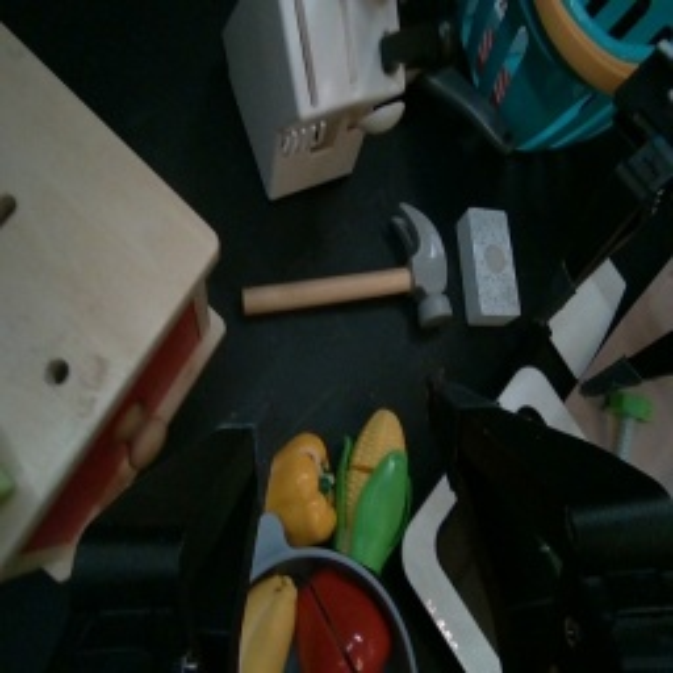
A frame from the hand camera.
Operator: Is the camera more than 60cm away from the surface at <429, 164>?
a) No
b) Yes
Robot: a
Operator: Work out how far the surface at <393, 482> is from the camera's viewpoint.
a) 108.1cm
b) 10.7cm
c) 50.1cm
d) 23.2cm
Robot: d
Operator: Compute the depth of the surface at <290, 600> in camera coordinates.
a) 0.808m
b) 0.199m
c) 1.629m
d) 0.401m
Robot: b
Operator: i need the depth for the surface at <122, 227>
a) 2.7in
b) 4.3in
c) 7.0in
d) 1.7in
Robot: c
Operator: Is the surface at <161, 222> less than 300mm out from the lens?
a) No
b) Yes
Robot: b
